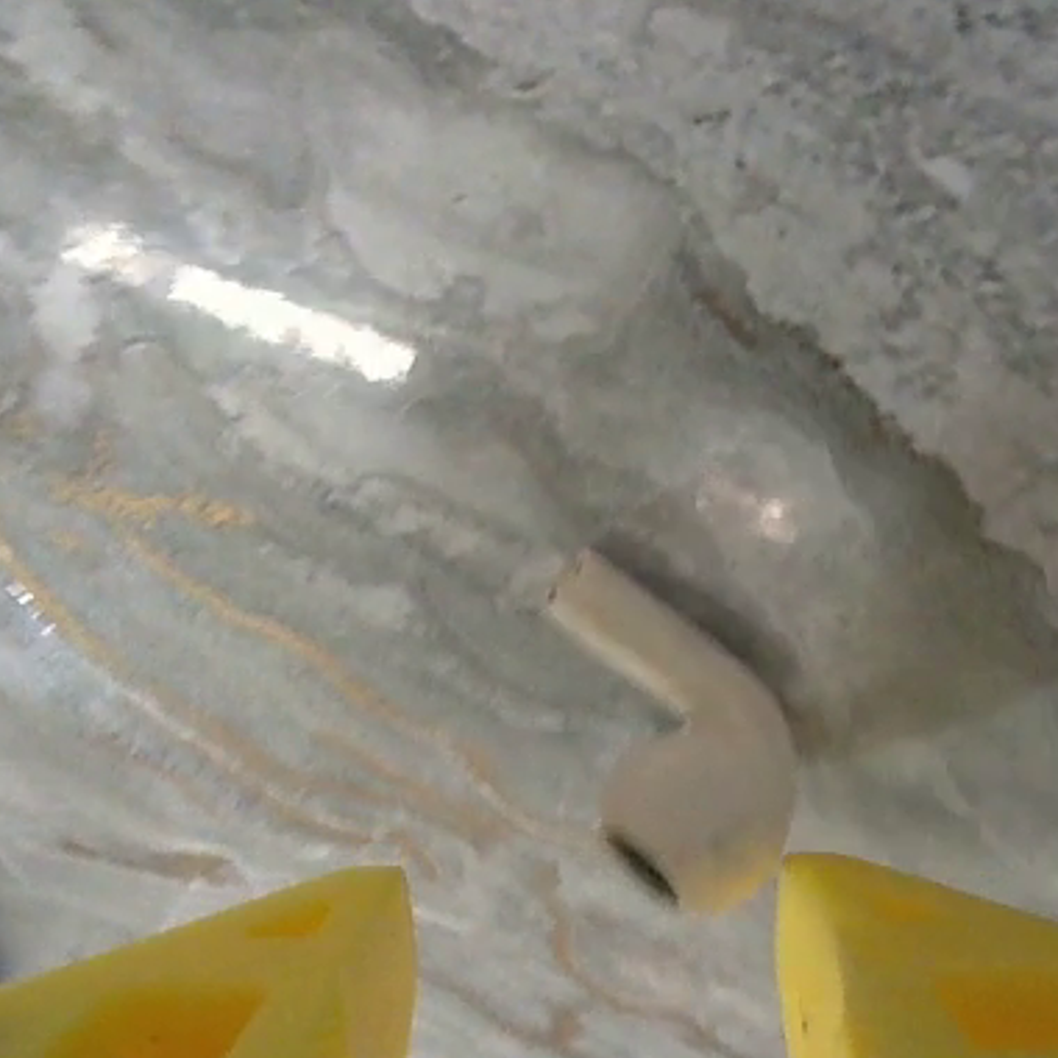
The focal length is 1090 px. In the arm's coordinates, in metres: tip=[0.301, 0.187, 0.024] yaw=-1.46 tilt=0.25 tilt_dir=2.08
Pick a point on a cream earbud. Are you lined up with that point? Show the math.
Cream earbud: pixel (691, 764)
Where the gripper would land: (624, 797)
Offset right in the image ~ 0.008 m
Offset up in the image ~ 0.013 m
Image right, in the arm's axes = (cos(yaw), sin(yaw)) = (cos(-1.46), sin(-1.46)) = (0.111, -0.994)
Image up, in the arm's axes = (-sin(yaw), cos(yaw)) = (0.994, 0.111)
Move = offset right * image right + offset up * image up = 0.008 * (0.111, -0.994) + 0.013 * (0.994, 0.111) = (0.014, -0.007) m
Target = tip + move = (0.301, 0.187) + (0.014, -0.007) = (0.315, 0.180) m
Distance to move = sqrt(0.014**2 + (-0.007)**2) = 0.016 m
Lined up (within 0.02 m)? 0.016 < 0.02, so yes
